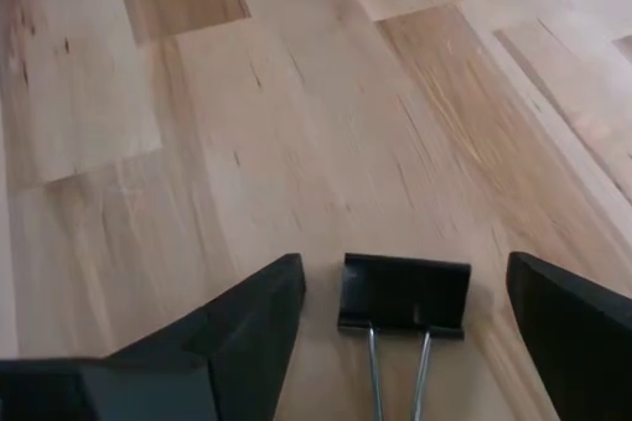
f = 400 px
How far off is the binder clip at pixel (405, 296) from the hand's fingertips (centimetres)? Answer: 1.1
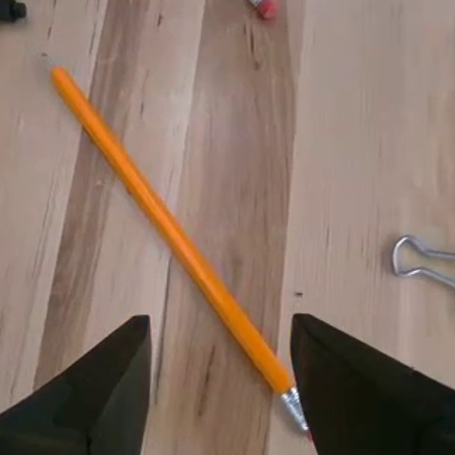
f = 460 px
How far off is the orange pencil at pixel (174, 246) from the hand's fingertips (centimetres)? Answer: 6.8
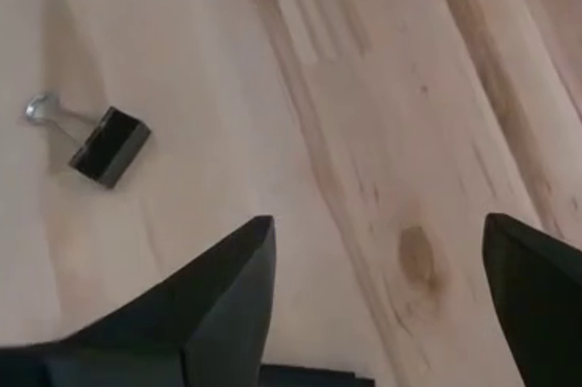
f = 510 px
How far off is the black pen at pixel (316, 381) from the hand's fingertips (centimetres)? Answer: 13.3
